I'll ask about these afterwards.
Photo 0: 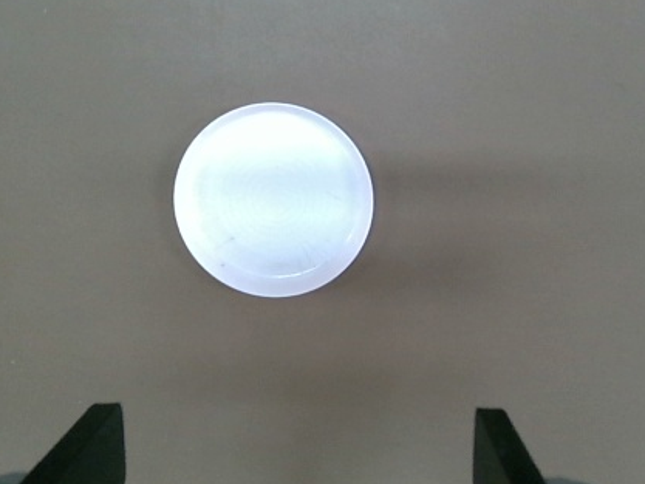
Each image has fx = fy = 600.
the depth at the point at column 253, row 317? 60.9cm.
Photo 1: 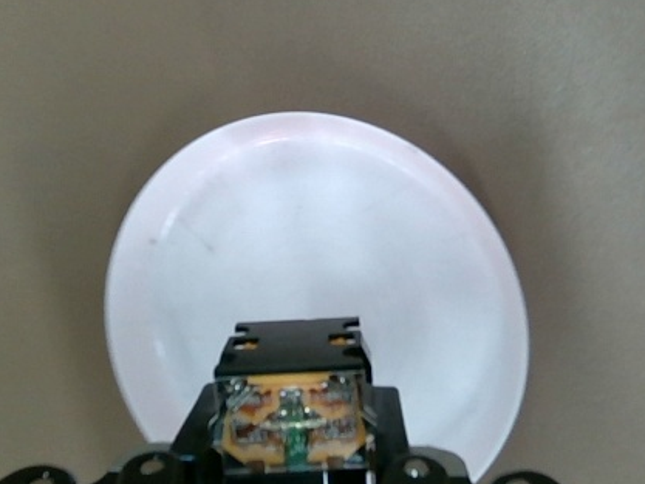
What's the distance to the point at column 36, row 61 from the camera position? 29.0cm.
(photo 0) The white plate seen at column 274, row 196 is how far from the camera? 56.9cm.
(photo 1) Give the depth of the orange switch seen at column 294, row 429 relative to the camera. 13.0cm.
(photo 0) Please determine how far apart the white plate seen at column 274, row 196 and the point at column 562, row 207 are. 27.8cm.
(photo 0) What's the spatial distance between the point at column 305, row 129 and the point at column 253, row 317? 19.7cm.
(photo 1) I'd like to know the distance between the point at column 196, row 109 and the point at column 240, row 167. 3.8cm.
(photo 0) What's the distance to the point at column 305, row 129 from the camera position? 54.8cm.
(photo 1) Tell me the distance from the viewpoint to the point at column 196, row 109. 27.0cm.
